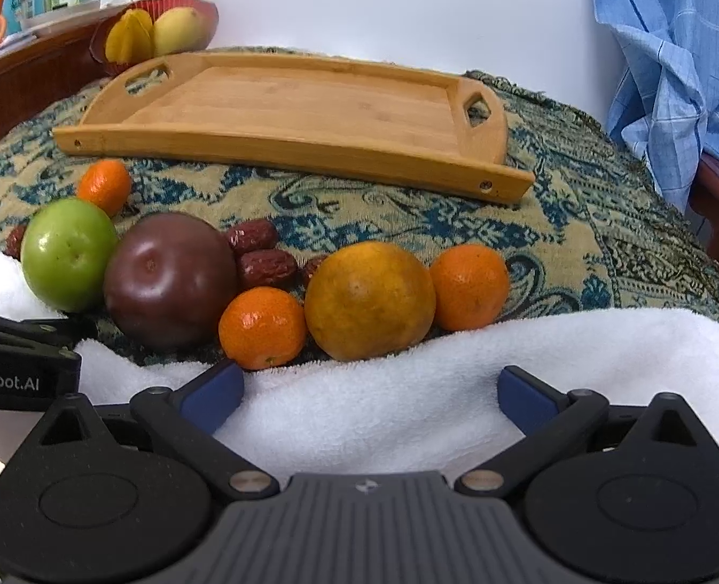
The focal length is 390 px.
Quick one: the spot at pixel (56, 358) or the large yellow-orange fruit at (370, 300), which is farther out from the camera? The large yellow-orange fruit at (370, 300).
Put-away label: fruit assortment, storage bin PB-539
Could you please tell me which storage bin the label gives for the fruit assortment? Bin PB-539
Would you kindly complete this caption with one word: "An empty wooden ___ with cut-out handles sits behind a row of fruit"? Tray
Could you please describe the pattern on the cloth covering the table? It has dark blue-green floral and swirling motifs on a tan background.
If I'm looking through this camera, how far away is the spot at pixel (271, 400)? About 13.9 centimetres.
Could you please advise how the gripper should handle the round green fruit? Grip gently to avoid bruising.
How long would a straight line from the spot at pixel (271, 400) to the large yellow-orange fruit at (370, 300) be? About 5.1 centimetres.
